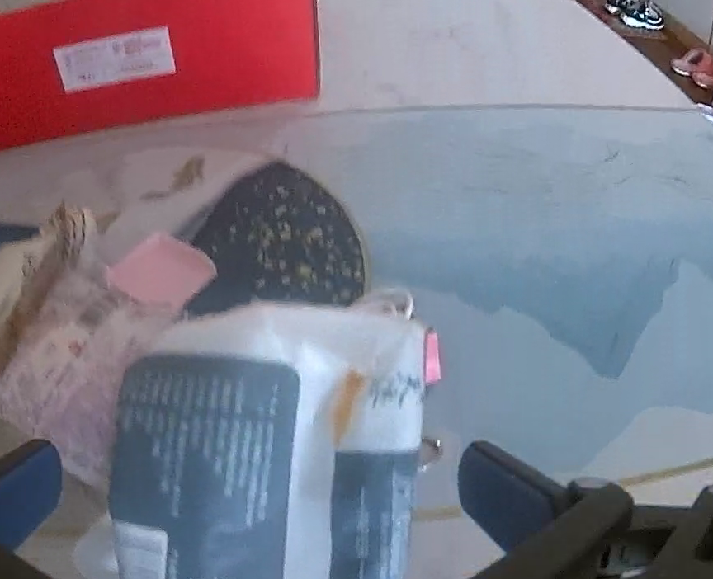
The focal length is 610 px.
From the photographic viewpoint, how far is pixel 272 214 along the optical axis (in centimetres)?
34.3

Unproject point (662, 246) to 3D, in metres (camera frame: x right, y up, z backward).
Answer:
(0.181, 0.026, -0.329)

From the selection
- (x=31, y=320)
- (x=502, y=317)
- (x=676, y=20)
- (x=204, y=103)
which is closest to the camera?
(x=31, y=320)

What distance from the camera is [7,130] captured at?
388 mm

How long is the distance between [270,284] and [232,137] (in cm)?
14.4

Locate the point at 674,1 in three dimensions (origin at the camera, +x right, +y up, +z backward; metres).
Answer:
(1.535, 1.326, -2.368)

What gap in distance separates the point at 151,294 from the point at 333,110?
0.665 feet

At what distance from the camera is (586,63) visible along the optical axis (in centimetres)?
49.2

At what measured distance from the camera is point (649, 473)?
23.2 cm

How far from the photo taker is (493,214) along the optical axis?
34.4 cm

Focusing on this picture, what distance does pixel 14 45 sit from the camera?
0.34 meters

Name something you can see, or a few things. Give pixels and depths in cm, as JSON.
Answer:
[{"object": "white-and-dark-blue pouch", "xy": [261, 466], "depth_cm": 15.9}]

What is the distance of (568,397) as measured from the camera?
25.9 centimetres

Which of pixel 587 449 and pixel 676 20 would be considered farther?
pixel 676 20

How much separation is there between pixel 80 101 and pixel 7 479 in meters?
0.36

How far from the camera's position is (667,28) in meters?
2.45

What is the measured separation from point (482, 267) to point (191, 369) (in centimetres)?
19.2

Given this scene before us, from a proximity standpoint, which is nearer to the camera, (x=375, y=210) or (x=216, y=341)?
(x=216, y=341)
